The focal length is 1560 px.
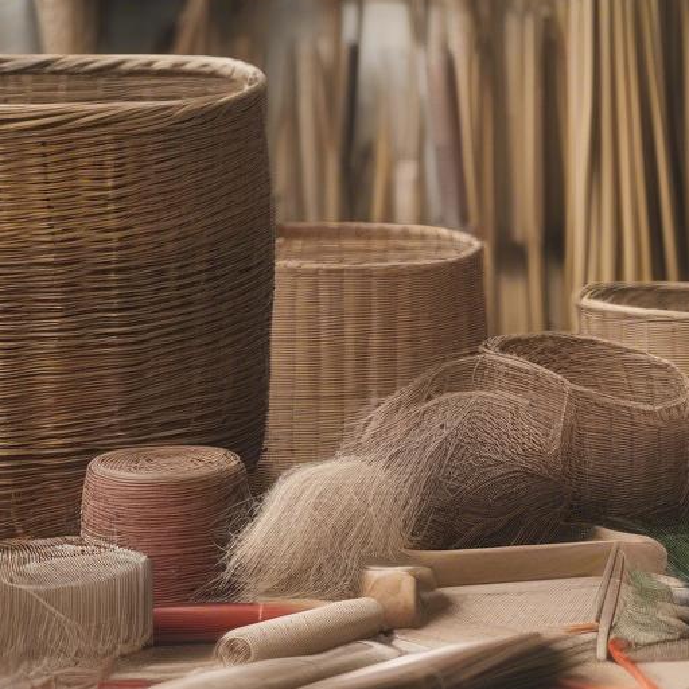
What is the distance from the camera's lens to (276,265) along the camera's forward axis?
5.41 ft

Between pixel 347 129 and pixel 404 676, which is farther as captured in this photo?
pixel 347 129

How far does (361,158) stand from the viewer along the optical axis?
276cm

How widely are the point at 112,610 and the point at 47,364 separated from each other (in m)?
0.22

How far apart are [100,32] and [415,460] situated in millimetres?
1628

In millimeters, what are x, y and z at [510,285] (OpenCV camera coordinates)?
(296, -104, 2767)

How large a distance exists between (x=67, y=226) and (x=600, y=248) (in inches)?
64.7

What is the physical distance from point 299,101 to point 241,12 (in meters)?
0.18

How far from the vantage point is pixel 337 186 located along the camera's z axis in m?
2.69

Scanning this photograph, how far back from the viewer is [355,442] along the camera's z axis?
1337mm

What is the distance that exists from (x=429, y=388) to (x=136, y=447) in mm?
325

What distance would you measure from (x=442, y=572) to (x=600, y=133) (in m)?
1.59

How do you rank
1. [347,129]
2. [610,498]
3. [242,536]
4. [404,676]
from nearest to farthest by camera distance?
[404,676] → [242,536] → [610,498] → [347,129]

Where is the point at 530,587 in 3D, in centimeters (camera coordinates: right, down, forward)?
(14, 18, 119)

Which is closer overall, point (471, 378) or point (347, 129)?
point (471, 378)

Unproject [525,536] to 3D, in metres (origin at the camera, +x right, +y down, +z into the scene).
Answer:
(0.15, 0.16, 1.29)

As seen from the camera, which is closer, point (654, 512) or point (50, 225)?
point (50, 225)

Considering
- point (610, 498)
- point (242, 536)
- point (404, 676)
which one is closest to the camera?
point (404, 676)

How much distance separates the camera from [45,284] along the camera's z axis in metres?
1.14

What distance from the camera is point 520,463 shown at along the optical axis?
127cm

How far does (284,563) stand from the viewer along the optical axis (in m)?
1.11

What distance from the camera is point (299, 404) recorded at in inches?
67.0

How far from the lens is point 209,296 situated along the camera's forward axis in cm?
122
